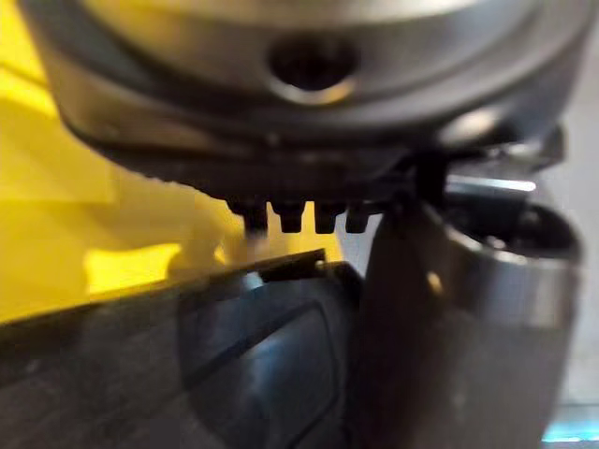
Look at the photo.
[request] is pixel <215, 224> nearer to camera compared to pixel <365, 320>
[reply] No.
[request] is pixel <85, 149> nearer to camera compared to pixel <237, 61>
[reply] No.
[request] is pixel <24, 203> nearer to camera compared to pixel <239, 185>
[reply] No.
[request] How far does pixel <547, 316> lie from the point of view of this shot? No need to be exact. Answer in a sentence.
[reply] Pixel <547, 316> sits about 2 inches away.
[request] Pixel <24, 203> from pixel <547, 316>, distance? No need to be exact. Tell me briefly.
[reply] About 6 inches.
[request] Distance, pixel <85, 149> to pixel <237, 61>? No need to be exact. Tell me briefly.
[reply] Approximately 4 inches.
